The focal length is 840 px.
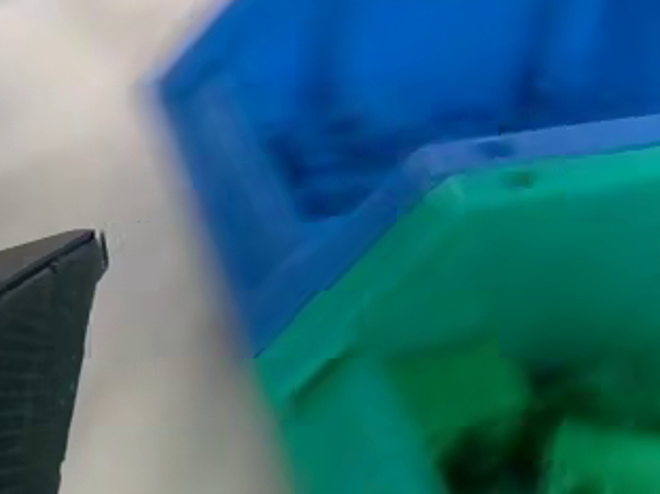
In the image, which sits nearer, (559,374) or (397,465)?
(397,465)

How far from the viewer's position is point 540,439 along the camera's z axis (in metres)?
0.192

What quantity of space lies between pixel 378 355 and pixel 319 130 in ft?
0.399

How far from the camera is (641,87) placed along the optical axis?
28.8 cm

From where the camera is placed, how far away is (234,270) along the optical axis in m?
0.211

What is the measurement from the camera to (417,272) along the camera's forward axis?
0.583 feet

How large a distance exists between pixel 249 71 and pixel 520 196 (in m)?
0.124

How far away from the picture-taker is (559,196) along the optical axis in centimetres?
18.0

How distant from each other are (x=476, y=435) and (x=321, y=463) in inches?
1.39

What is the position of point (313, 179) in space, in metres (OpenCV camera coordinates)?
(-0.005, -0.022, 0.273)

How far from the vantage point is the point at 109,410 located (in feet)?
0.720

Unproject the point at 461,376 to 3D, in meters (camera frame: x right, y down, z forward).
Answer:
(0.030, 0.029, 0.194)

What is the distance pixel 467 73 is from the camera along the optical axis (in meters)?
0.304

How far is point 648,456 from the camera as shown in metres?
0.170

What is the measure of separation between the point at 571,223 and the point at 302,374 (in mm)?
68

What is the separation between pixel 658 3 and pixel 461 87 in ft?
0.242

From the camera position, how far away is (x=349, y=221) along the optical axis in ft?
0.616

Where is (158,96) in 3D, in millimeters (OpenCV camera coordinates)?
(-55, -48, 267)
